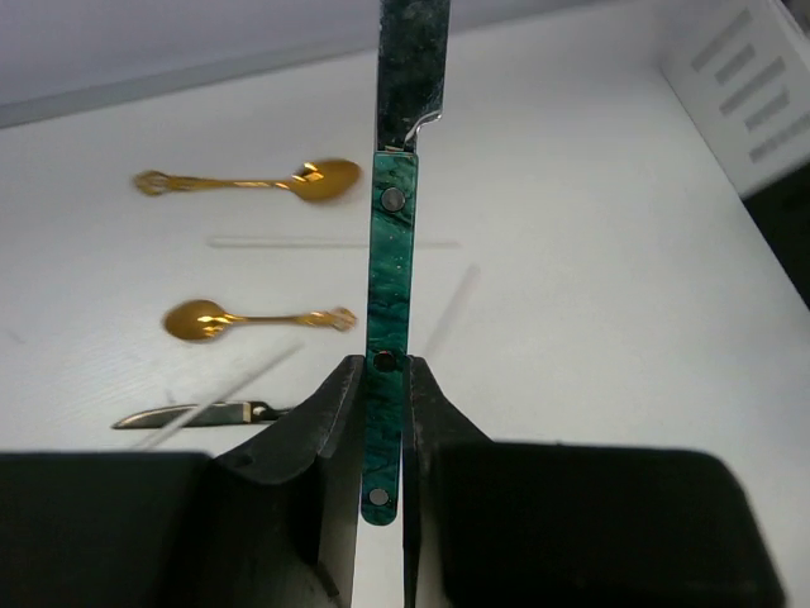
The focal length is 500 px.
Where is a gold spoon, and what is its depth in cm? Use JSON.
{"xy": [322, 180], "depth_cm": 45.8}
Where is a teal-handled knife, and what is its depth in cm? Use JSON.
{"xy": [411, 24], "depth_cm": 11.8}
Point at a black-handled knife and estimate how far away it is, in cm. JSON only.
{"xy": [232, 412], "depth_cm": 40.7}
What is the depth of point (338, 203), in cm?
47.7
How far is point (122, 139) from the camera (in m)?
0.453
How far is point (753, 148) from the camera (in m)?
0.537
